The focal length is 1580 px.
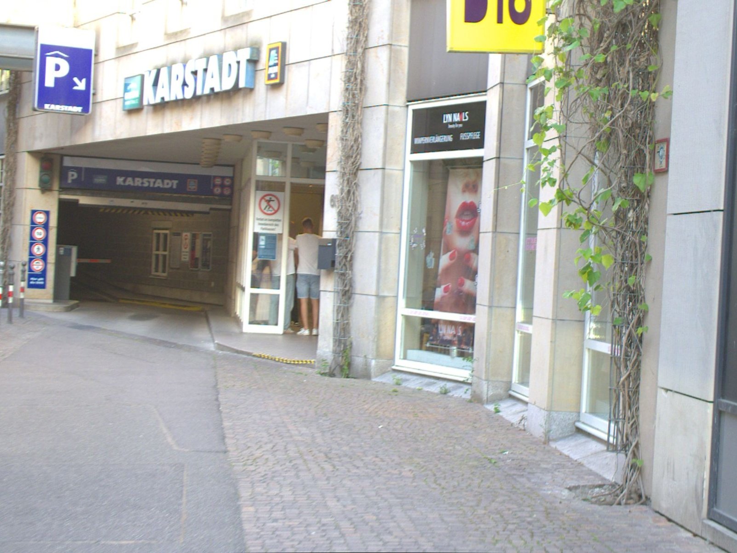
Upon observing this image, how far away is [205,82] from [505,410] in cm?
1022

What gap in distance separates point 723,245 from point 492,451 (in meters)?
4.11

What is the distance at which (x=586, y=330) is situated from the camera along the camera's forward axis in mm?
12920

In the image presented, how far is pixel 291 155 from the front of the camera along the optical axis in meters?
25.4

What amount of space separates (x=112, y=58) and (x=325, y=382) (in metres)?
12.4

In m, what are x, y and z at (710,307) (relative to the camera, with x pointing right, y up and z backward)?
(1.85, -0.17, -8.56)

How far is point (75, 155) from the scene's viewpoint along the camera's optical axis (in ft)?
107

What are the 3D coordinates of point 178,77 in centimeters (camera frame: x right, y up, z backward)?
(-297, 310, -2468)

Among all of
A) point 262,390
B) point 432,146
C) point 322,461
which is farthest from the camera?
point 432,146

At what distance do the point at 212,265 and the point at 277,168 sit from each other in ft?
39.0

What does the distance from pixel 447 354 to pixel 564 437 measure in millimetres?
5216

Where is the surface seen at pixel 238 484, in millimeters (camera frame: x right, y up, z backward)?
(-834, -1321, -10105)

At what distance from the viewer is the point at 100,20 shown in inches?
1139

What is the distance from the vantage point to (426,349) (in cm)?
1859

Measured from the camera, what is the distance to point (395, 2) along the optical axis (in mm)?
18704

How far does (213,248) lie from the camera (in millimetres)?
36948

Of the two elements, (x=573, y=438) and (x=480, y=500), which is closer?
(x=480, y=500)

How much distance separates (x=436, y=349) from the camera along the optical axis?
1837 centimetres

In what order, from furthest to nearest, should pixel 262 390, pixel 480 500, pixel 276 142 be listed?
pixel 276 142, pixel 262 390, pixel 480 500

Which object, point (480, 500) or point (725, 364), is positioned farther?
point (480, 500)

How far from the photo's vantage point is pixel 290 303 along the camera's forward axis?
1002 inches

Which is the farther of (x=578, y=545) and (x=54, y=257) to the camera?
(x=54, y=257)

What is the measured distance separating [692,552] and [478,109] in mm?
9995
